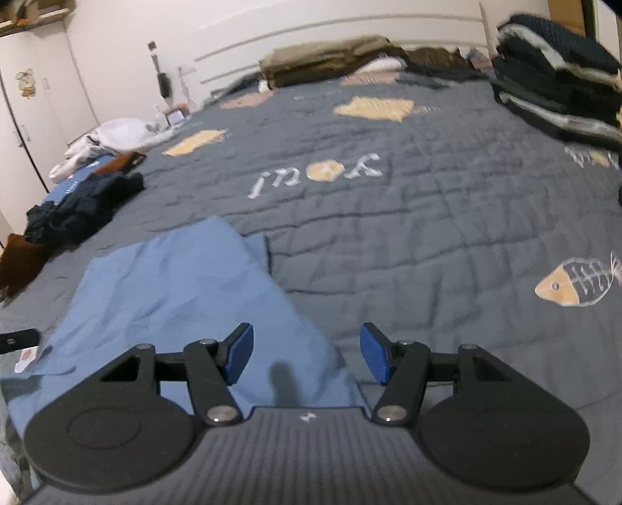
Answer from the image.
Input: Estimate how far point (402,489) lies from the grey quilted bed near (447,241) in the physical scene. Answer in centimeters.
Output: Around 27.3 centimeters.
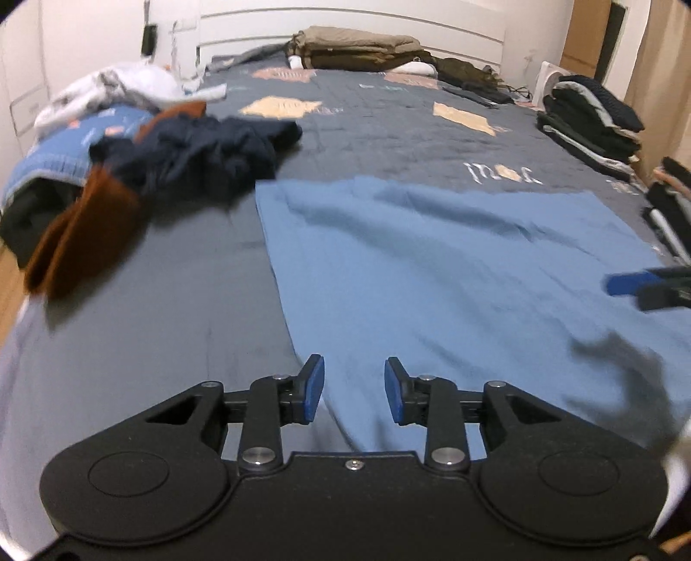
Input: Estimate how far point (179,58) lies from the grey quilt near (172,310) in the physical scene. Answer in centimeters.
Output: Around 176.0 centimeters.
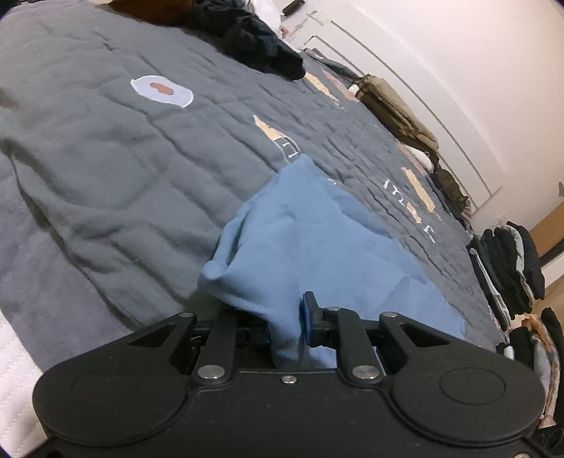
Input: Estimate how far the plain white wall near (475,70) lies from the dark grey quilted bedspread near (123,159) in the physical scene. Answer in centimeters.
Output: Around 203.1 centimeters.
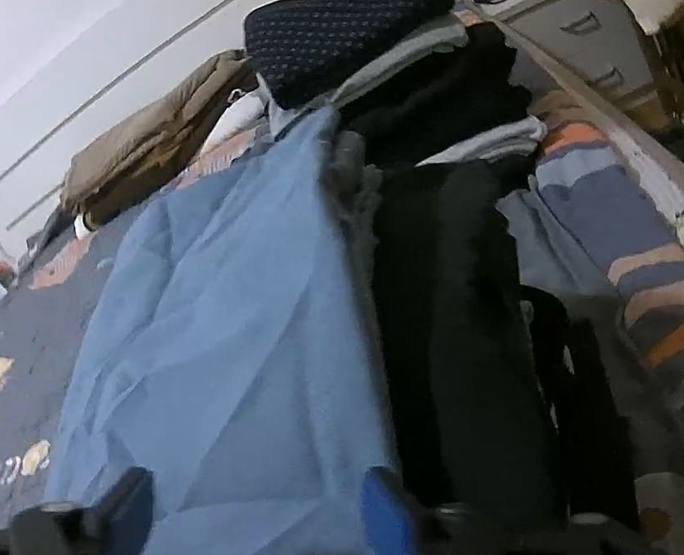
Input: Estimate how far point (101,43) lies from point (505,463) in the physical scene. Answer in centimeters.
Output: Around 189.7 centimeters.
